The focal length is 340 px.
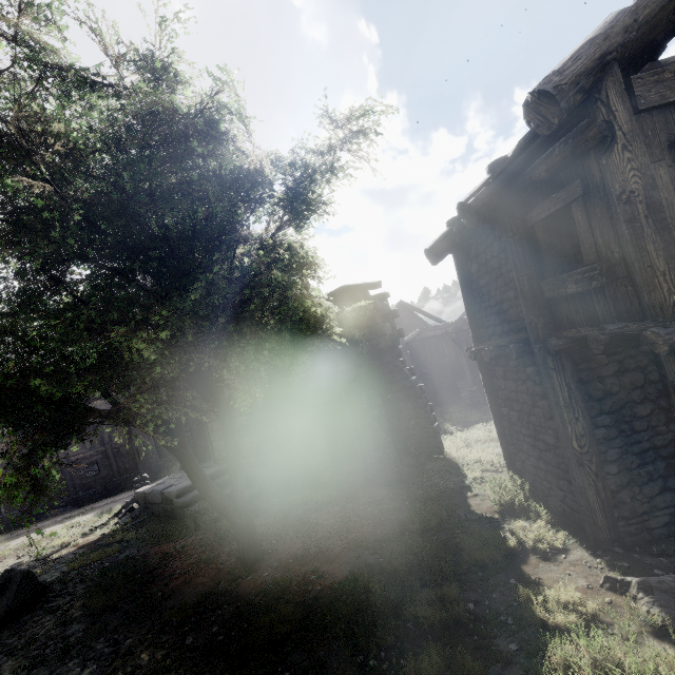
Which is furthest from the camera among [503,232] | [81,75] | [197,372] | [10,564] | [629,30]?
[10,564]

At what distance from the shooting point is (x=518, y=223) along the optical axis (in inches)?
242

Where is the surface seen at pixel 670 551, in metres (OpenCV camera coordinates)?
(5.22, 3.35, 5.29)

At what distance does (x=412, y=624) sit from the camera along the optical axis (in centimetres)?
507

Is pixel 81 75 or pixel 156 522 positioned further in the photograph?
pixel 156 522

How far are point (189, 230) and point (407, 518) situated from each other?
7.77m

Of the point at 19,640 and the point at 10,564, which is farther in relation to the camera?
the point at 10,564

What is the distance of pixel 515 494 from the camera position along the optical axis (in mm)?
7605

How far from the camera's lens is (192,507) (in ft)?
39.0

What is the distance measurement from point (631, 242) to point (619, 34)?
96.4 inches

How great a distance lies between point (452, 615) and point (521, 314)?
528cm

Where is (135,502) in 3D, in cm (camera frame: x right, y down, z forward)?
(-872, 713, 1458)

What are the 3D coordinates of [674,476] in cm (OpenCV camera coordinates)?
(581, 239, 582)

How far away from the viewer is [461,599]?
5352 mm

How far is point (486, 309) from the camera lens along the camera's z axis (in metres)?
8.11

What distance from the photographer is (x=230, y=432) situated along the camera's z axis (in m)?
8.16

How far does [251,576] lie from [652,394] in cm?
865

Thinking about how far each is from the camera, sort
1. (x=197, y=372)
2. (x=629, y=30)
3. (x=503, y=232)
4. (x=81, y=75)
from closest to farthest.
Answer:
(x=629, y=30) < (x=81, y=75) < (x=503, y=232) < (x=197, y=372)

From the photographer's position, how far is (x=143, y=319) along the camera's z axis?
5000 mm

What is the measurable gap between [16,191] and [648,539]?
11514mm

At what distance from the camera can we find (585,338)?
5805mm

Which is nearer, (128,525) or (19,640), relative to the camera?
(19,640)

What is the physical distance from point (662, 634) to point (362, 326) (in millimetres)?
8724
